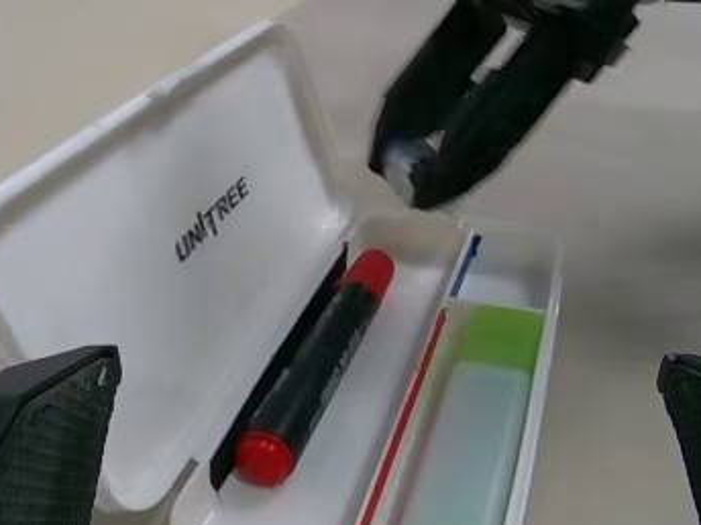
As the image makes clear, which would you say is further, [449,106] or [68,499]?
[449,106]

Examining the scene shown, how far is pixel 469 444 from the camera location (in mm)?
221

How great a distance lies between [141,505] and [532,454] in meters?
0.11

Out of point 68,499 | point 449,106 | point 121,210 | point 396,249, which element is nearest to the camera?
point 68,499

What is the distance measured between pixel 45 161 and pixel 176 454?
0.08m

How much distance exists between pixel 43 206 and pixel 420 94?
0.14 metres

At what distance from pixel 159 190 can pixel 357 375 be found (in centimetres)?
9.3

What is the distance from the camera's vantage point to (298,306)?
10.55 inches

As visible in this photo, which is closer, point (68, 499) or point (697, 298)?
point (68, 499)

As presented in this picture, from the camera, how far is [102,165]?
199mm

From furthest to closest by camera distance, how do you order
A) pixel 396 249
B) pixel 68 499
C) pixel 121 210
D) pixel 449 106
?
1. pixel 396 249
2. pixel 449 106
3. pixel 121 210
4. pixel 68 499

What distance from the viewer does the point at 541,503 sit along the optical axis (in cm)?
22.0

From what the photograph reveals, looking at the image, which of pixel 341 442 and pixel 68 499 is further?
pixel 341 442

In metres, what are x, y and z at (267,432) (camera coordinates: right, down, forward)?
(-0.023, 0.046, 0.214)

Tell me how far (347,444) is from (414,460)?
0.02 metres

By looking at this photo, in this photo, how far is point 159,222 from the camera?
218 mm

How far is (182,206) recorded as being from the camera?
9.03 inches

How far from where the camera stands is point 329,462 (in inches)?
9.12

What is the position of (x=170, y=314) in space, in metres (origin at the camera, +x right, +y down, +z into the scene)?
(-0.049, 0.014, 0.216)

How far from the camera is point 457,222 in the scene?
0.33 meters

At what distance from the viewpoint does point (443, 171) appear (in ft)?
0.79

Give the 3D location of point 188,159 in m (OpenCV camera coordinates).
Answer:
(-0.048, -0.030, 0.234)

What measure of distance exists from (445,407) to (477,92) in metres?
0.09
